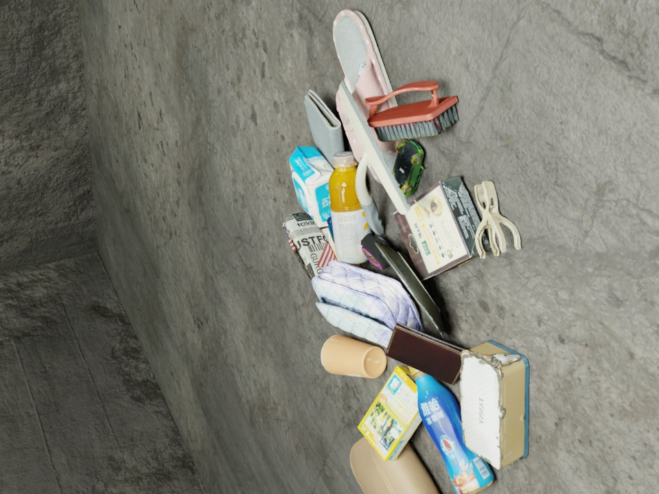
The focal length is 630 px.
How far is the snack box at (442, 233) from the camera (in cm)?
90.1
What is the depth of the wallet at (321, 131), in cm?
108.5
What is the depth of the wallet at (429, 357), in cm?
97.3
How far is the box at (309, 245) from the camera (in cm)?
117.5
